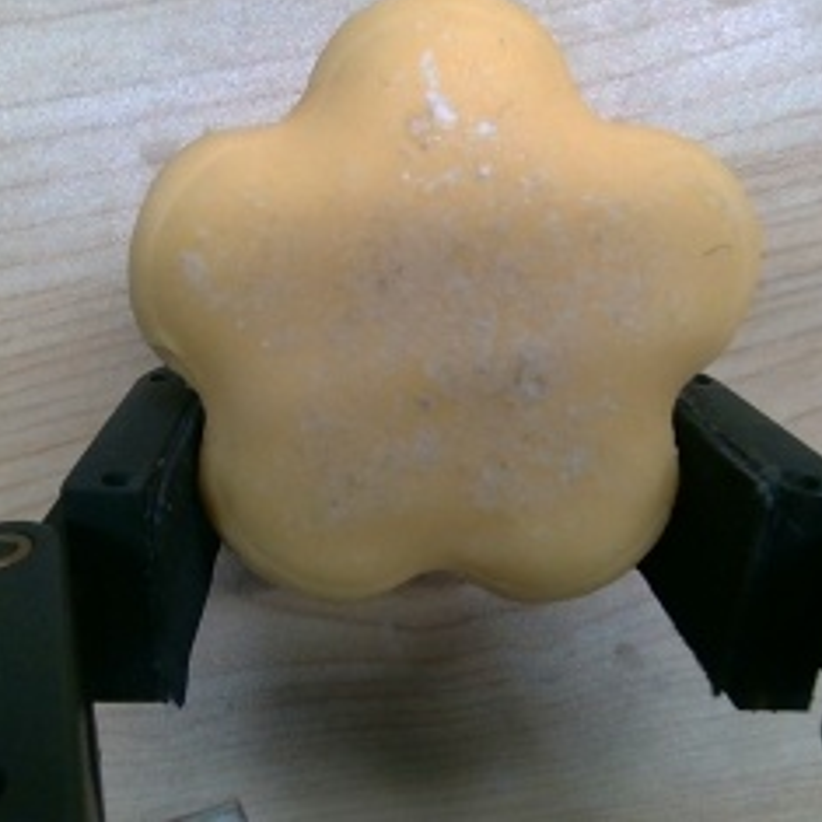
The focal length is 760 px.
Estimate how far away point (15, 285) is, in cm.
10.5
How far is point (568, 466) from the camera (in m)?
0.076
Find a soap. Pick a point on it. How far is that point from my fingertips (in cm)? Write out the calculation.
Where the fingertips would meet: pixel (407, 453), depth ≈ 11.4 cm
Soap: pixel (445, 306), depth ≈ 7.1 cm
Forward = object depth − fingertip depth = 7.1 − 11.4 = -4.3 cm
Right of the fingertips ≈ 0.0 cm
Down from the fingertips ≈ -1.7 cm
Total distance = √(forward² + right² + down²) = √((-4.3)² + 0.0² + (-1.7)²) = 4.6 cm
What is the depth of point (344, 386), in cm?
7.3
